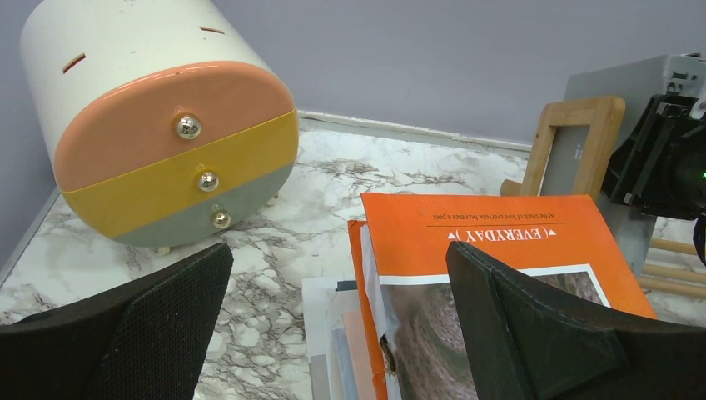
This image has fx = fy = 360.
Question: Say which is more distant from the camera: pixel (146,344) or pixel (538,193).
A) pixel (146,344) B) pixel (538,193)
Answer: B

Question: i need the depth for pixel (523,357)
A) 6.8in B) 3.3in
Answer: B

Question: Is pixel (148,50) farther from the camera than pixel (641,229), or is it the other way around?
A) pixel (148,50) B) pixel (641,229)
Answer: B

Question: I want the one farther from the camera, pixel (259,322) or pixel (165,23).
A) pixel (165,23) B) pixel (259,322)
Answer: B

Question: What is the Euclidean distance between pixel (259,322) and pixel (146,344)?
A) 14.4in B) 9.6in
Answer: A

